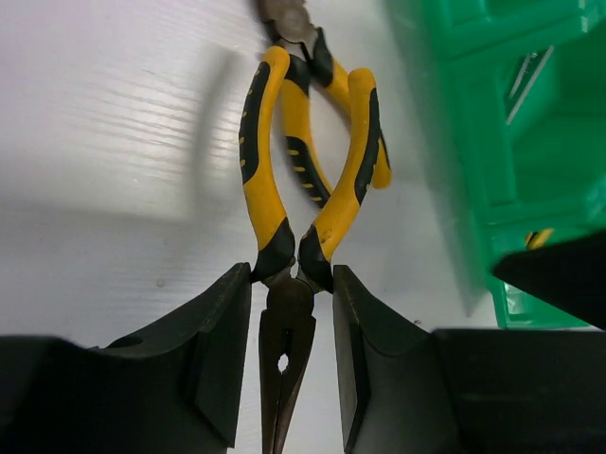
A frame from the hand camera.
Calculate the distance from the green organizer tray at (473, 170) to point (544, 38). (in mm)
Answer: 80 millimeters
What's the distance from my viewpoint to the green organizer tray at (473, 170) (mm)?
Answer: 239 millimeters
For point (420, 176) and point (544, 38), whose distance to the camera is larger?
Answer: Point (420, 176)
